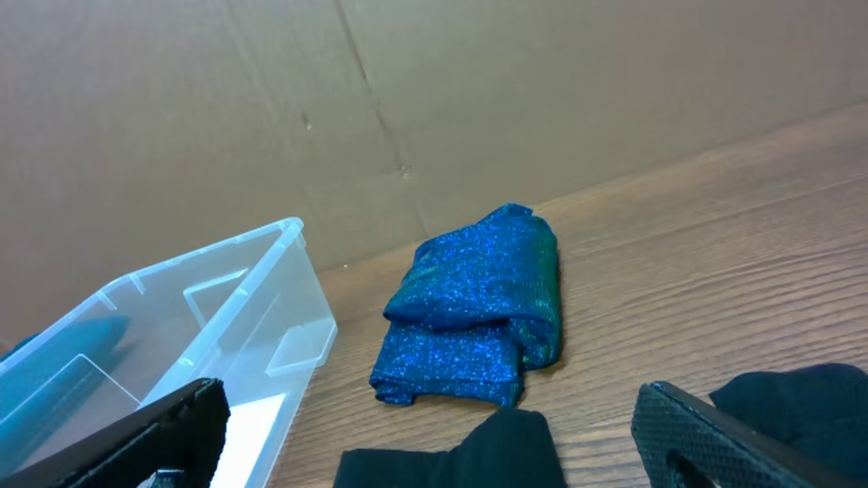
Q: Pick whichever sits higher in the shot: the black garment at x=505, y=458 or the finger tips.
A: The finger tips
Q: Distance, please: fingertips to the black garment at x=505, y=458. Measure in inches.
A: About 8.2 inches
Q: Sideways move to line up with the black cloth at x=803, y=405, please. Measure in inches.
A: Right: 8.1 inches
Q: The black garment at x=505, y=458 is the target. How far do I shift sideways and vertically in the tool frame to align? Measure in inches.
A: Right: 1.8 inches, down: 6.5 inches
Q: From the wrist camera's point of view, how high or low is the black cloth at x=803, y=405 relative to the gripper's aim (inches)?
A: Down: 4.4 inches
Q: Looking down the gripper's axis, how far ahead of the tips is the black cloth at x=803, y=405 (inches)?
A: About 4.4 inches
